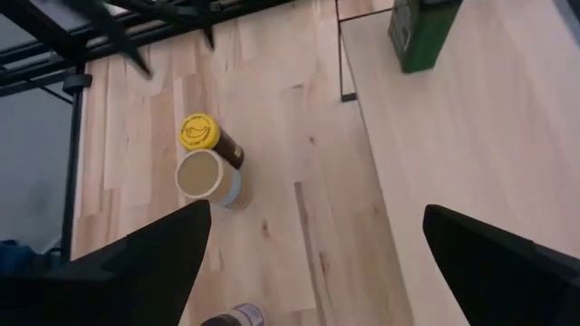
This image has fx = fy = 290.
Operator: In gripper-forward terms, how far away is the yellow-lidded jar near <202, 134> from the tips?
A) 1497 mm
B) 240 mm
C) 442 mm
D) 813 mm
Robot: B) 240 mm
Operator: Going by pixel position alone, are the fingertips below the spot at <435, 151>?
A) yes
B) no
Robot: A) yes
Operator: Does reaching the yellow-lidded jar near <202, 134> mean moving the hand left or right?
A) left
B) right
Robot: A) left
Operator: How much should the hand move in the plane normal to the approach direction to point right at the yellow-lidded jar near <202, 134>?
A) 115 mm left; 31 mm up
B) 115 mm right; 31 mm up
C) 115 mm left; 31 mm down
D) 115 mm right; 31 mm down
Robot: C) 115 mm left; 31 mm down
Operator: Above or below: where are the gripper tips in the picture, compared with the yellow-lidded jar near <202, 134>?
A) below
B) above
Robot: A) below
